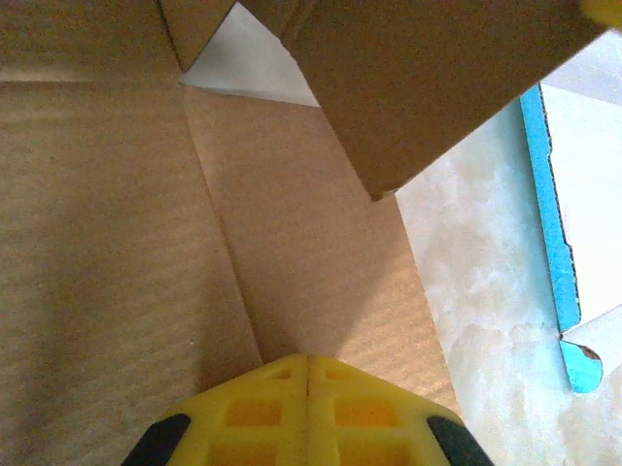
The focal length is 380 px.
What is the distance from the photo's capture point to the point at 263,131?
10.8 cm

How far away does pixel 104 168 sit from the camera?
84 millimetres

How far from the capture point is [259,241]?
0.102 meters

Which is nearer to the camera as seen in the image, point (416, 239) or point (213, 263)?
point (213, 263)

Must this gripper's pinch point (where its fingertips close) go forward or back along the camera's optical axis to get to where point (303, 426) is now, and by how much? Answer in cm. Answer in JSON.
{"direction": "back", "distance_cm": 3.3}

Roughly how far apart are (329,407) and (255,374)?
2.0cm

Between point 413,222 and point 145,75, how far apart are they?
95 mm

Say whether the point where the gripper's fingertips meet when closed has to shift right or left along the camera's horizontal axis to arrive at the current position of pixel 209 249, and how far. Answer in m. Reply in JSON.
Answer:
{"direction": "left", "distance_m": 0.024}

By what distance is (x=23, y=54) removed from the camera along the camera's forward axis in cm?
7.9

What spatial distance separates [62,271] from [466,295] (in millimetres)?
131

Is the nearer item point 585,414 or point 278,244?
point 278,244

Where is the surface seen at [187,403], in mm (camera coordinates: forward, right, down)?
(68, -21, 30)

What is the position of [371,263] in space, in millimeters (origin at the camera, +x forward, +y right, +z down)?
(122, 21, 9)

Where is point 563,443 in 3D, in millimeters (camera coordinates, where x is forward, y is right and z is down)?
(166, 114, 91)

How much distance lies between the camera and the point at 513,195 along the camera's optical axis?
6.99 inches

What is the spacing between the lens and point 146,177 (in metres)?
0.088

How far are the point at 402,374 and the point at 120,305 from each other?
0.283 feet

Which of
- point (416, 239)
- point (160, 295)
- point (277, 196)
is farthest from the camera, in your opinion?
point (416, 239)

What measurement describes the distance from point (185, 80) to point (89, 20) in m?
0.024

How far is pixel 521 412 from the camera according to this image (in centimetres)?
15.3

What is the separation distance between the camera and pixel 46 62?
8.1 cm

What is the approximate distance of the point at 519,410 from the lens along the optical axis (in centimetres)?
15.2

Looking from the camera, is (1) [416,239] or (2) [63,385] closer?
(2) [63,385]

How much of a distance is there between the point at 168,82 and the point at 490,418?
6.13 inches

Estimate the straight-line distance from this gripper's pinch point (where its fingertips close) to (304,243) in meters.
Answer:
0.036

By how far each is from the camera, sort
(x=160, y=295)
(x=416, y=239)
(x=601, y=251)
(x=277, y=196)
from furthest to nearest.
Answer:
(x=601, y=251) > (x=416, y=239) > (x=277, y=196) > (x=160, y=295)

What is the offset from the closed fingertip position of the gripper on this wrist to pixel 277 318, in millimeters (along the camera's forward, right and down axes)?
(7, -8, -13)
